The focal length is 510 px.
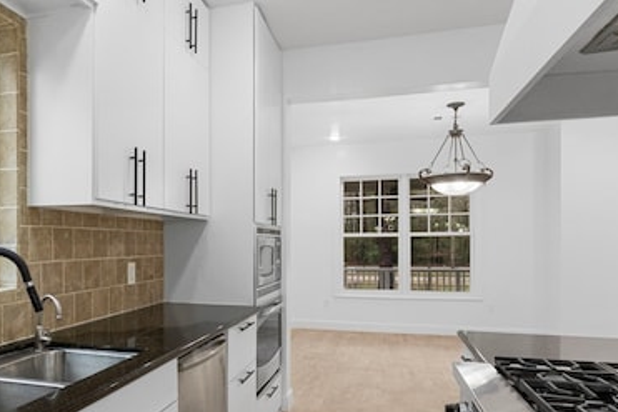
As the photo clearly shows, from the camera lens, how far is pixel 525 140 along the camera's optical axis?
708cm

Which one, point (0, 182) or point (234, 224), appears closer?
point (0, 182)

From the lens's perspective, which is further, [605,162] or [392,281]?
[392,281]

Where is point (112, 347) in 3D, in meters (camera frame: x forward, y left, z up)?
(1.65, 0.68, -0.49)

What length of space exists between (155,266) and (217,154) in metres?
0.76

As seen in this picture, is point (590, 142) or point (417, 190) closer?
point (590, 142)

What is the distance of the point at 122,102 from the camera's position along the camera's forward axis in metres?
1.99

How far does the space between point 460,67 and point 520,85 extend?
7.62 ft

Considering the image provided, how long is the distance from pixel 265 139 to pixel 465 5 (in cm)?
141

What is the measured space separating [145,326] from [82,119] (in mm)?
915

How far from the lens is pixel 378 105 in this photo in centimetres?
557

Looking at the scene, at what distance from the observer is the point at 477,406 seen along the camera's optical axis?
131cm

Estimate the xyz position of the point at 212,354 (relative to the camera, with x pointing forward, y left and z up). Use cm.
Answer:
(204, 41, -62)

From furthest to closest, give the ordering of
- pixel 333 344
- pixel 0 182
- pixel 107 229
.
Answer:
1. pixel 333 344
2. pixel 107 229
3. pixel 0 182

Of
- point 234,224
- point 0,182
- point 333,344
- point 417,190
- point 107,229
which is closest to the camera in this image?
point 0,182

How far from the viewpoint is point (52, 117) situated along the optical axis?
71.1 inches

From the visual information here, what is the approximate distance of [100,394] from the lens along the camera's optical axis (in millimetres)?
1160

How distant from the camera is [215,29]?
122 inches

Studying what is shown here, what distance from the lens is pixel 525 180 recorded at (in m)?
7.10

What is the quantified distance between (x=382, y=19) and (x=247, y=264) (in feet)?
5.82

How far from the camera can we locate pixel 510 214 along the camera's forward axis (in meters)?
7.13

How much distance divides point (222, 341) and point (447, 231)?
5.67m

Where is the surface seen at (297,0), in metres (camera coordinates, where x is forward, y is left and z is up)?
(3.10, 0.09, 1.18)
